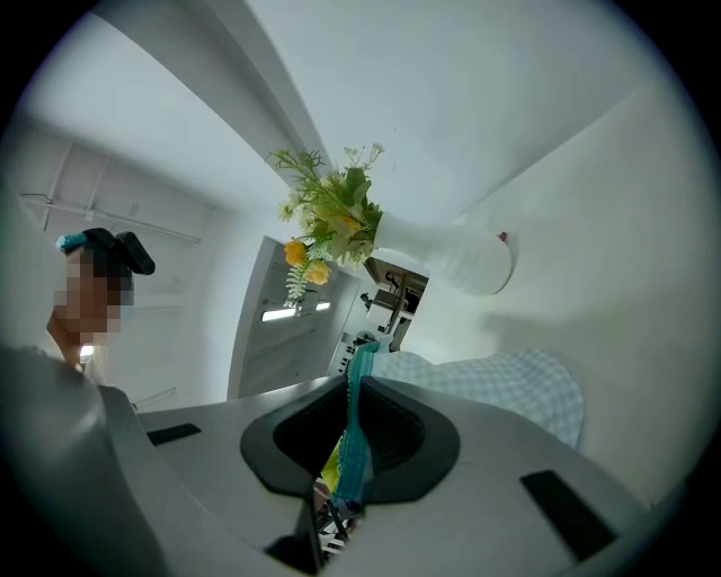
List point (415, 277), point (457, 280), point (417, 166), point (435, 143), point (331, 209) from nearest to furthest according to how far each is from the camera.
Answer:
1. point (331, 209)
2. point (457, 280)
3. point (435, 143)
4. point (417, 166)
5. point (415, 277)

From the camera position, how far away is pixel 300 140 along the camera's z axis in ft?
1.755

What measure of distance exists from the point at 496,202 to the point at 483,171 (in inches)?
9.55

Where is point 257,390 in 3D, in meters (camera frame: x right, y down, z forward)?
(-2.429, 2.389, 3.527)

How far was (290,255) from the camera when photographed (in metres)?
0.205

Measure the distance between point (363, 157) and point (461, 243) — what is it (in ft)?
1.956

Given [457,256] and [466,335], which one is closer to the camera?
[457,256]

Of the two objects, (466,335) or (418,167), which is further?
(418,167)

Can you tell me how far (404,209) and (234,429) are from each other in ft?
3.251

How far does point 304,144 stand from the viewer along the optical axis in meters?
0.558

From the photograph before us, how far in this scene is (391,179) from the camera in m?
0.640

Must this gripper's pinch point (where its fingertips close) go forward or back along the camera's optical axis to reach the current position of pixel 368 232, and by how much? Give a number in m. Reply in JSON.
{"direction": "forward", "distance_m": 0.135}

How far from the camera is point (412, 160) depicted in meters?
0.481

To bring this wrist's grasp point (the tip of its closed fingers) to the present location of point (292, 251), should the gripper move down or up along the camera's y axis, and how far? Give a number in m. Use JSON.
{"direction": "up", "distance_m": 0.106}

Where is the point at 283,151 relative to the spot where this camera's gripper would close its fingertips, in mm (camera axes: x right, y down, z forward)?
(-59, -183, 15)

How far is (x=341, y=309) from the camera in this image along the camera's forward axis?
4.622 meters

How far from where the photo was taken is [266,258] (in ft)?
5.281

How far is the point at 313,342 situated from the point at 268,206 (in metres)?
4.273

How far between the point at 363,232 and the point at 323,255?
0.075 metres

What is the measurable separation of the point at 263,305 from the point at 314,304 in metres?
1.702

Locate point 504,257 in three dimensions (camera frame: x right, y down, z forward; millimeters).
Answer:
(197, -48, 182)

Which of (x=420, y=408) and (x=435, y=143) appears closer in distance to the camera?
(x=420, y=408)

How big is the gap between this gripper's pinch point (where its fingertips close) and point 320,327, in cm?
484.5

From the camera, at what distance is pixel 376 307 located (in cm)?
188.1

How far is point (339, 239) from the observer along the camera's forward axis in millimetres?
199

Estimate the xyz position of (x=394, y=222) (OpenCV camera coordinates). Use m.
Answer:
(0.054, -0.100, 0.226)

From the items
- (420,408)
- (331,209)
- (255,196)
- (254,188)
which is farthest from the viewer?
(255,196)
